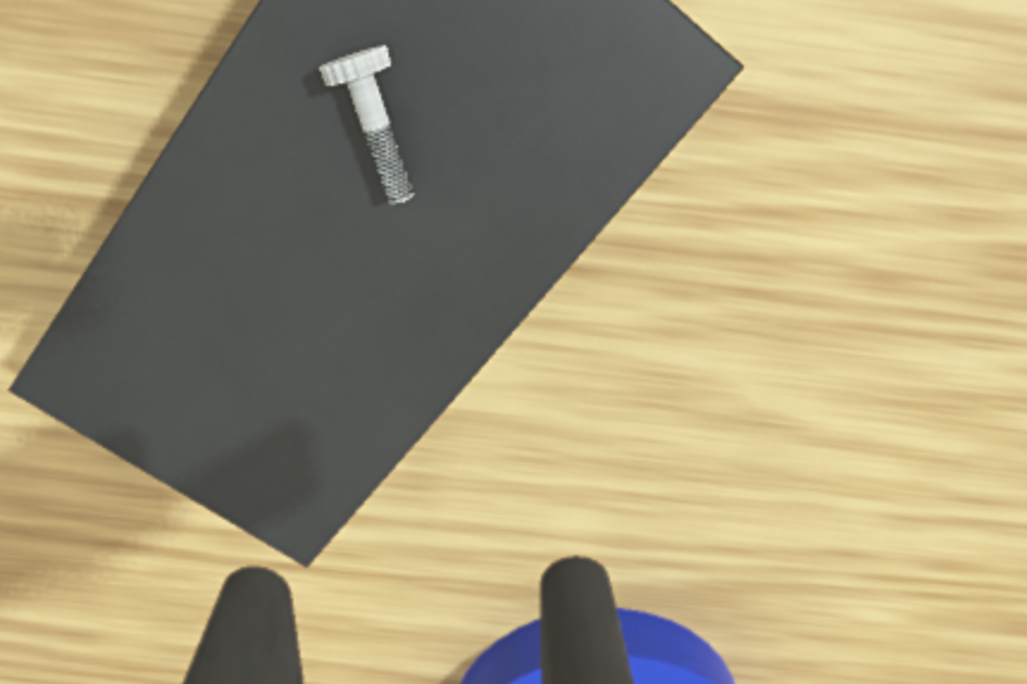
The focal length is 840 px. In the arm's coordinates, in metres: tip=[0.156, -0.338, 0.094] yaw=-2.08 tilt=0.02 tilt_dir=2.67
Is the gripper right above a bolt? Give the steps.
Bolt: at (372, 115)
Where the gripper would land: (441, 327)
Gap right in the picture ≈ -0.012 m
Gap up in the picture ≈ 0.054 m
Picture right, in the arm's axes = (cos(yaw), sin(yaw)) = (cos(-2.08), sin(-2.08)) = (-0.487, -0.873)
Picture up, in the arm's axes = (-sin(yaw), cos(yaw)) = (0.873, -0.487)
Move = gap right * picture right + gap up * picture up = -0.012 * (-0.487, -0.873) + 0.054 * (0.873, -0.487) = (0.053, -0.016) m
Target = tip + move = (0.156, -0.338) + (0.053, -0.016) = (0.209, -0.354) m
Distance to move = sqrt(0.053^2 + (-0.016)^2) = 0.055 m
Lined up (within 0.02 m)? 0.055 >= 0.02, so no
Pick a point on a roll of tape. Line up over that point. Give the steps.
Roll of tape: at (661, 680)
Where the gripper would land: (441, 327)
Gap right in the picture ≈ 0.069 m
Gap up in the picture ≈ -0.157 m
Picture right, in the arm's axes = (cos(yaw), sin(yaw)) = (cos(-2.08), sin(-2.08)) = (-0.487, -0.873)
Picture up, in the arm's axes = (-sin(yaw), cos(yaw)) = (0.873, -0.487)
Move = gap right * picture right + gap up * picture up = 0.069 * (-0.487, -0.873) + (-0.157) * (0.873, -0.487) = (-0.171, 0.016) m
Target = tip + move = (0.156, -0.338) + (-0.171, 0.016) = (-0.015, -0.322) m
Distance to move = sqrt((-0.171)^2 + 0.016^2) = 0.172 m
Lined up already (within 0.02 m)? 0.172 >= 0.02, so no
